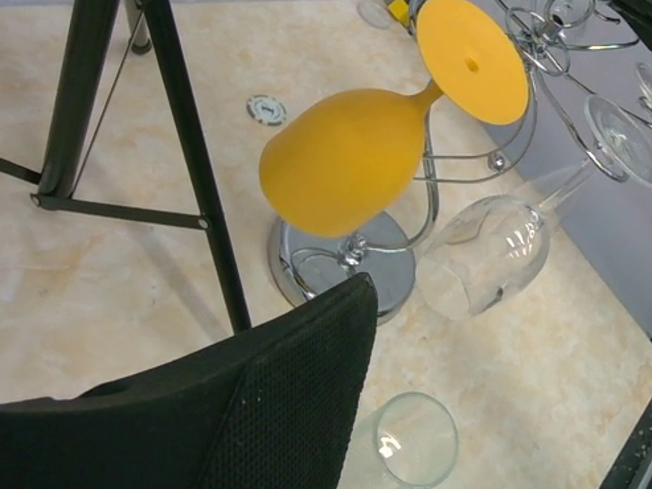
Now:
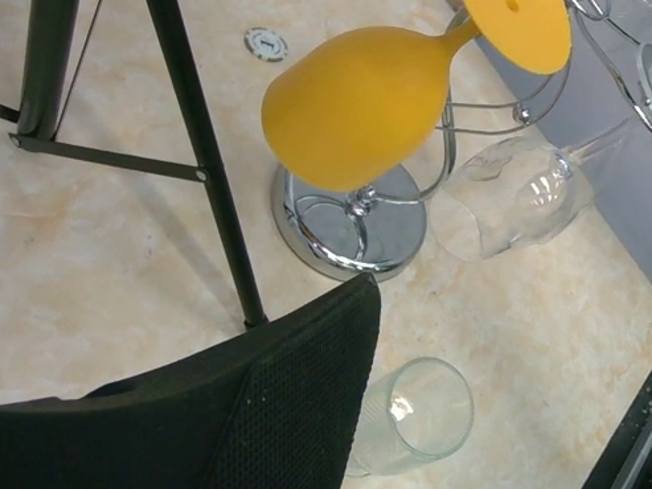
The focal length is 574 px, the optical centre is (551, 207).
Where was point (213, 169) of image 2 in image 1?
[214, 217]
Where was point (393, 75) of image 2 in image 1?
[373, 128]
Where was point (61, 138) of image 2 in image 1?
[77, 196]
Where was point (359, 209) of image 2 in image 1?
[351, 259]
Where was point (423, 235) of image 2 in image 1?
[413, 284]
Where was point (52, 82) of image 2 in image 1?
[73, 146]
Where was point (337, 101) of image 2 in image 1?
[324, 151]
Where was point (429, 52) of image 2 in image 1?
[403, 109]
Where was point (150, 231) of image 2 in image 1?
[154, 282]
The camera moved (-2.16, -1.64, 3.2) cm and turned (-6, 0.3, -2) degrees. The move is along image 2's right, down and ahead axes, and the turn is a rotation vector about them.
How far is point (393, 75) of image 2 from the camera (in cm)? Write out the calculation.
In image 1: (373, 128)
Lens distortion: small
Without the rotation = (373, 128) rotated by (6, -0.3, 2) degrees = (370, 59)
Disparity in x = 370 - 393 = -23 px
Pixels from centre = 370 - 551 = -181 px
Depth = (focal length * move right - pixels from centre * move ahead) / disparity = (574 * (-2.16) - (-181) * 3.2) / (-23) = (-1239.84 - (-579.2)) / (-23) = -660.64 / (-23) = 28.7 cm
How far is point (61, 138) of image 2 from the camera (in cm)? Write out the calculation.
In image 1: (77, 196)
Lens distortion: too large to triangulate
Depth: about 41.2 cm
